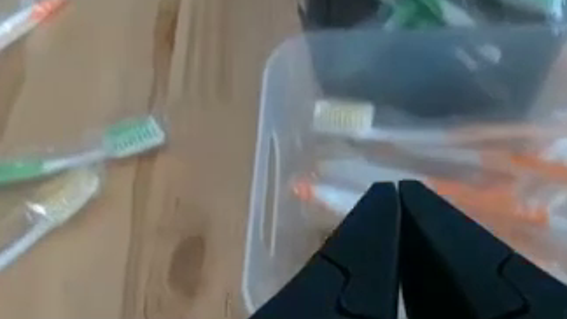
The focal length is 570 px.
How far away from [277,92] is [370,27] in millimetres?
128

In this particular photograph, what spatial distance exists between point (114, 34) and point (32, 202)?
0.438 ft

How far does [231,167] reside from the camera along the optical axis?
1.031 feet

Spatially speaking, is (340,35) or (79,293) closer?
(340,35)

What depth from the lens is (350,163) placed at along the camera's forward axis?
10.25 inches

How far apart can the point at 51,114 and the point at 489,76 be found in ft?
0.833

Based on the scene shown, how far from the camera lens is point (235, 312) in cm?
26.7

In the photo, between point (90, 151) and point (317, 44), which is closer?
point (317, 44)

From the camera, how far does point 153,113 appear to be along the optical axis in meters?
0.345

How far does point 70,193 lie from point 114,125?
47 mm

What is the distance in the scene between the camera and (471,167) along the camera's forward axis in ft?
0.771

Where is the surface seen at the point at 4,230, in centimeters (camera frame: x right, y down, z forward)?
(-14.0, 3.5, 30.8)

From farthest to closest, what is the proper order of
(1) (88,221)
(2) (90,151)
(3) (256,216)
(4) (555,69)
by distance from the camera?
1. (2) (90,151)
2. (1) (88,221)
3. (4) (555,69)
4. (3) (256,216)

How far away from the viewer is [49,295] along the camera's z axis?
0.933 ft

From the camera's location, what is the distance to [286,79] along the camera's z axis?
0.836 feet

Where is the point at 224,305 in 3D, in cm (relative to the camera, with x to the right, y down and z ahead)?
(-2.5, 6.6, 26.9)

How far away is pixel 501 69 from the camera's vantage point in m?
0.252

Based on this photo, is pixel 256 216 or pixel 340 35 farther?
pixel 340 35

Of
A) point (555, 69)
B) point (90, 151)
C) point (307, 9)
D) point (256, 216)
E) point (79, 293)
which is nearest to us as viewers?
point (256, 216)

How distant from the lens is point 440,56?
252 millimetres

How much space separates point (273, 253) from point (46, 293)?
0.408 feet

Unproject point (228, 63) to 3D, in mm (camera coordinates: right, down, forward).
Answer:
(-34, -61, 363)

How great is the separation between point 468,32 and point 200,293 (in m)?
0.171
